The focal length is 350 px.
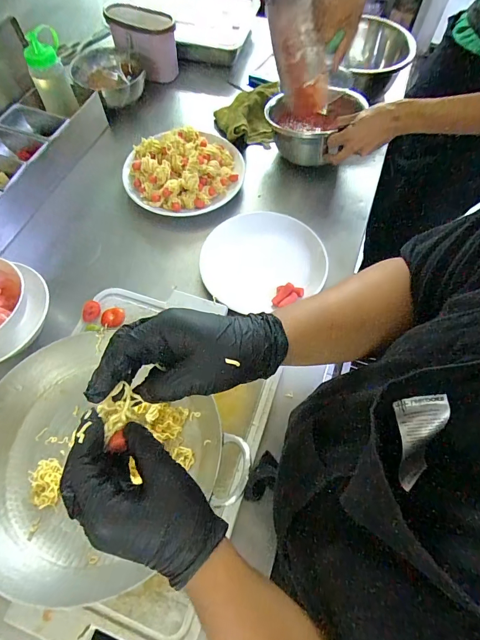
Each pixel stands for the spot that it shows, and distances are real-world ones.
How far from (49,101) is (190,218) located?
45.4 centimetres

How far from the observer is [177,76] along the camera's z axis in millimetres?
1077

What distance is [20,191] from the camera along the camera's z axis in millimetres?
747

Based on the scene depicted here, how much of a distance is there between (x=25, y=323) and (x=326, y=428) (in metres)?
0.487

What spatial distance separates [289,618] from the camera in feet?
0.836

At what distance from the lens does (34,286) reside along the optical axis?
576 mm

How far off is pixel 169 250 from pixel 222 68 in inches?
25.93

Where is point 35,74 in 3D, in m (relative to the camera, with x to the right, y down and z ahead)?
(-0.444, -0.533, 0.767)

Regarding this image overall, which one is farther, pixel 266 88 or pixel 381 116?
pixel 266 88

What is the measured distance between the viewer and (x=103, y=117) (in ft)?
2.919

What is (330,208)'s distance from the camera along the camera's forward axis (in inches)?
29.54

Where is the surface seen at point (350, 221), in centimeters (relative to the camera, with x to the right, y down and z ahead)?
(23.1, -20.7, 74.3)

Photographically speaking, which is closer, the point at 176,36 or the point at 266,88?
the point at 266,88

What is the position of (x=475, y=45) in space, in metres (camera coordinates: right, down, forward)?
(0.410, -0.477, 0.615)

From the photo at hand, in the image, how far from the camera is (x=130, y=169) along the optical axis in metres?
0.761

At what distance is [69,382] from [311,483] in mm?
400

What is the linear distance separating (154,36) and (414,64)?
2.211ft

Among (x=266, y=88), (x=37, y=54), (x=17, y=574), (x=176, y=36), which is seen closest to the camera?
(x=17, y=574)

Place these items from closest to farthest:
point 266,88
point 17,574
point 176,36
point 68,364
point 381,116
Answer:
point 17,574 < point 68,364 < point 381,116 < point 266,88 < point 176,36

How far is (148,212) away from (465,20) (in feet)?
2.136

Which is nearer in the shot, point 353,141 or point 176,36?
point 353,141

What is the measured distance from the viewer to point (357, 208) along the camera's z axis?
0.746 meters

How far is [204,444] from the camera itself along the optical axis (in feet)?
1.585
